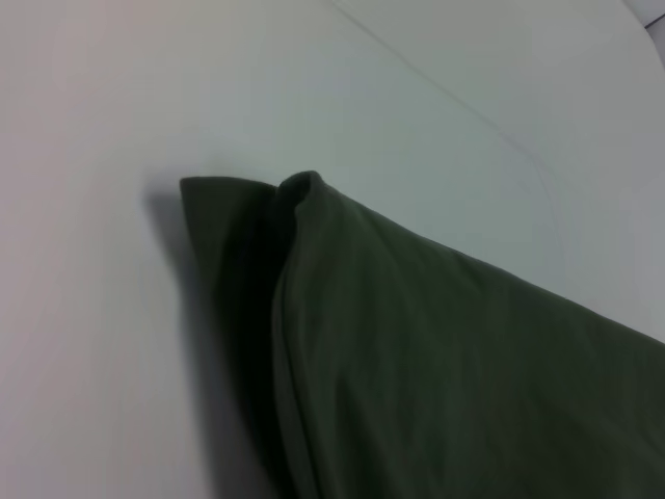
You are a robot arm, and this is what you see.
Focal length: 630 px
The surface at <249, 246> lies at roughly 21.8 cm from the camera.
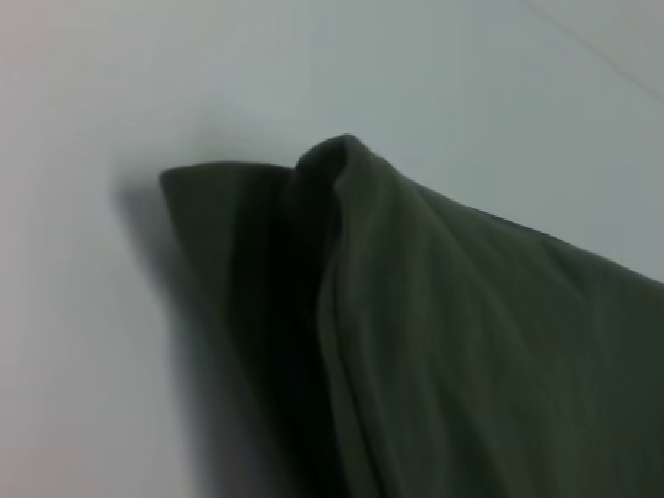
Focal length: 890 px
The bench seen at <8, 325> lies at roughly 17.0 cm from the camera.
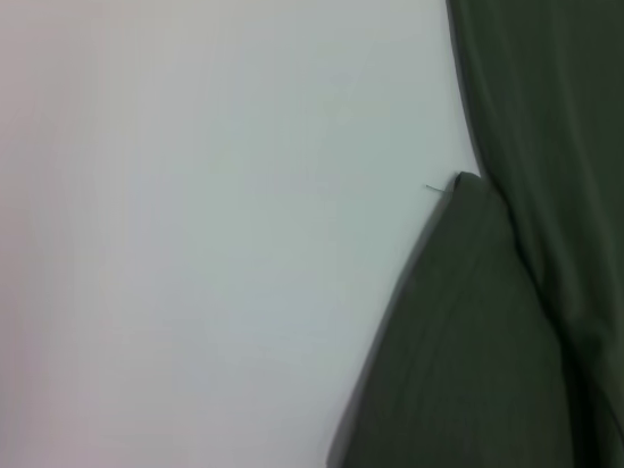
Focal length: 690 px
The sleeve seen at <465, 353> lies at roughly 24.6 cm from the camera.
